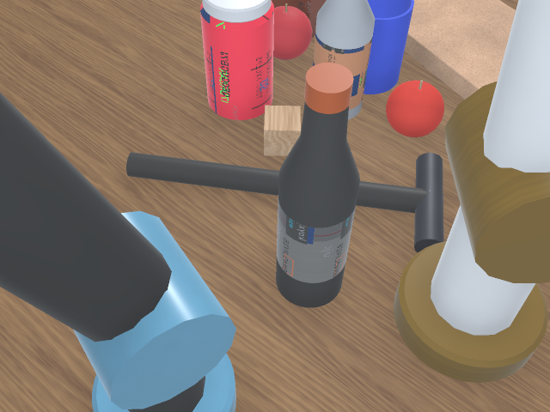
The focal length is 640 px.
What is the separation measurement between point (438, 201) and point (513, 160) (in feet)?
0.79

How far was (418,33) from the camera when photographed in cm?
77.4

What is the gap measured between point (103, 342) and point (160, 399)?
63mm

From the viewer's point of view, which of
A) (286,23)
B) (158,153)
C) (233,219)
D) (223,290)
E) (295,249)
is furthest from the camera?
(286,23)

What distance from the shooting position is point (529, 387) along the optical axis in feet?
1.70

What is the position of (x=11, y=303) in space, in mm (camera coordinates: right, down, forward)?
(-230, 85, 559)

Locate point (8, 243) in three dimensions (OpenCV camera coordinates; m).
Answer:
(-0.104, 0.014, 0.248)

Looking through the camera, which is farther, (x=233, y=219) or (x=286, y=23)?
(x=286, y=23)

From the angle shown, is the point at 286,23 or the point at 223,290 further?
the point at 286,23

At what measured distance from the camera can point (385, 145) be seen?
68.9cm

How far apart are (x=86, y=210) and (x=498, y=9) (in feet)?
2.27

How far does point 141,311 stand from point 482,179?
0.705 ft

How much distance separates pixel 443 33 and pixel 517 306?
0.41 meters

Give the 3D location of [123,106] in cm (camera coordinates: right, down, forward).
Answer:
(-17.1, -11.3, 72.3)

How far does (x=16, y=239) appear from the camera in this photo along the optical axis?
25.0 centimetres

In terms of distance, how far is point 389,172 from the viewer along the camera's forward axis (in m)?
0.66

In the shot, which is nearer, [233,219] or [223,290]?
[223,290]

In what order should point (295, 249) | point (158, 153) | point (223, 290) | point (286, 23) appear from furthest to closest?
point (286, 23) > point (158, 153) > point (223, 290) > point (295, 249)

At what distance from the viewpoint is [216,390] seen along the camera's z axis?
1.558 ft

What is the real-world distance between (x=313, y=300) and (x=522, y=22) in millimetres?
304

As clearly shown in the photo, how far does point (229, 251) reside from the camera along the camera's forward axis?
1.959 feet

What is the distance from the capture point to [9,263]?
0.850 feet

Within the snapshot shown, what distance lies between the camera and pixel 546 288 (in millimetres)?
577
